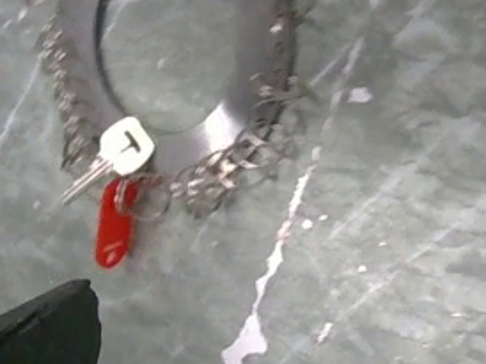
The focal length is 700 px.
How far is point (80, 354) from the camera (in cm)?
13.5
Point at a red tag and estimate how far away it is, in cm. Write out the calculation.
Location: (116, 224)
Opposite edges: (111, 268), (121, 179)
Span in pixels = √((121 - 111)² + (268 - 179)²) = 90 px
Real span ≈ 4.6 cm
Distance from the camera = focal length × real span / span in pixels = 700 × 4.6 / 90 = 35.8 cm
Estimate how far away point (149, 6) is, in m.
0.33
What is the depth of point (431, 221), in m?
0.27
